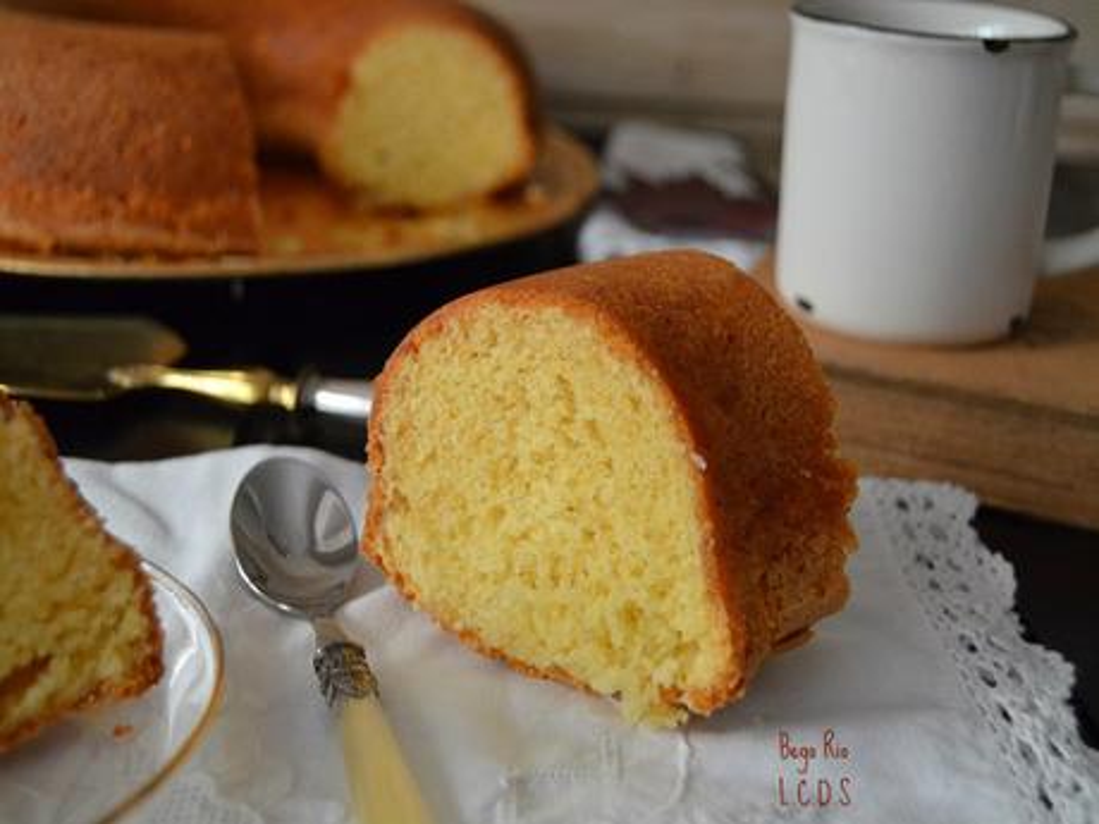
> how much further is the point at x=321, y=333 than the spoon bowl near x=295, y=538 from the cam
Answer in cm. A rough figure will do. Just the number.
14
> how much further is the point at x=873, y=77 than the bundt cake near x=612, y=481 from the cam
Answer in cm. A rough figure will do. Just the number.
8
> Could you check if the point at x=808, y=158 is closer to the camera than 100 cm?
Yes
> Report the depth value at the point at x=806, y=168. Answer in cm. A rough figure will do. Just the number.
50
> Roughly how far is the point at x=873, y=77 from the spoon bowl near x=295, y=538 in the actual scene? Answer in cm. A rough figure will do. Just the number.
17
